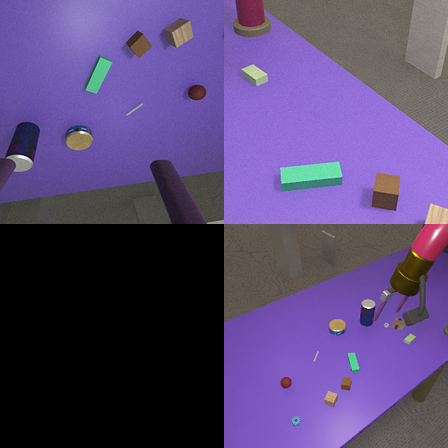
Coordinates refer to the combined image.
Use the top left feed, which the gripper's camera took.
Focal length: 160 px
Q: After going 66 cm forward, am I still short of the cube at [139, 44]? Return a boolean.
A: false
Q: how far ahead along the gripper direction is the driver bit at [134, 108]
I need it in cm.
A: 34.7 cm forward.
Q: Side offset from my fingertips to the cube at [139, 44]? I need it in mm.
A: Maybe 92 mm right.
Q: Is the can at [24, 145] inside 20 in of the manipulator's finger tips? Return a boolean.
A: true
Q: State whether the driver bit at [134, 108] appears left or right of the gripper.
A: Looks like right.
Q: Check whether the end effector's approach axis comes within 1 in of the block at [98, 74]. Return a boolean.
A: true
